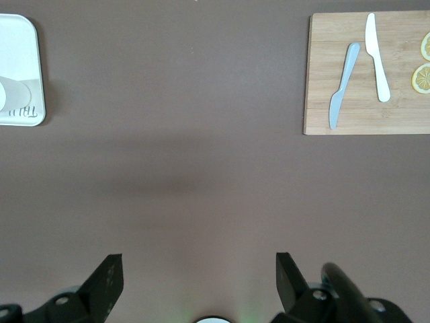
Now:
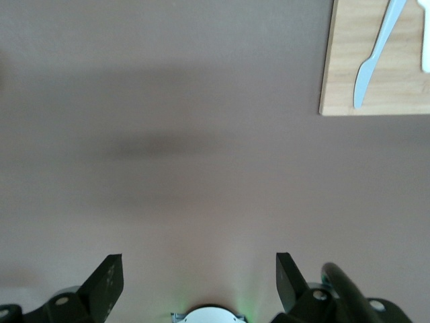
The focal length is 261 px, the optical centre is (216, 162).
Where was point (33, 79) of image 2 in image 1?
[84, 104]
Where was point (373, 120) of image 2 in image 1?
[347, 139]
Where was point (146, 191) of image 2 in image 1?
[162, 198]
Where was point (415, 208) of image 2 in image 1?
[394, 218]
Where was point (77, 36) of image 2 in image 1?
[121, 74]
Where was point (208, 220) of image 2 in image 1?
[213, 226]
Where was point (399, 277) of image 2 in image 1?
[391, 290]
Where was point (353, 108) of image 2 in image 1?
[329, 128]
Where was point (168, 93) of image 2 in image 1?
[185, 116]
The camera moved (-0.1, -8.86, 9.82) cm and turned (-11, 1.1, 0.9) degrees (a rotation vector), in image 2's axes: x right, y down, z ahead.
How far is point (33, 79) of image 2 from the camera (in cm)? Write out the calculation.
In image 1: (84, 104)
Lens distortion: small
Without the rotation = (84, 104) rotated by (11, -1.1, -0.9) degrees = (67, 50)
Parallax in x = 67 - 33 = 34 px
Pixels from centre = 67 - 216 = -149 px
Depth = (focal length · move right - pixels from centre · move ahead) / parallax = (261 · (-0.1) - (-149) · 9.82) / 34 = (-26.1 - (-1463.18)) / 34 = 1437.08 / 34 = 42.3 cm
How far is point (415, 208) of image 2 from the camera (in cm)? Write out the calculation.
In image 1: (394, 218)
Lens distortion: small
Without the rotation = (394, 218) rotated by (11, -1.1, -0.9) degrees = (384, 164)
Parallax in y = 164 - 208 = -44 px
Pixels from centre = 164 - 162 = 2 px
Depth = (focal length · move down - pixels from centre · move ahead) / parallax = (261 · (-8.86) - 2 · 9.82) / (-44) = (-2312.46 - 19.64) / (-44) = -2332.1 / (-44) = 53.0 cm
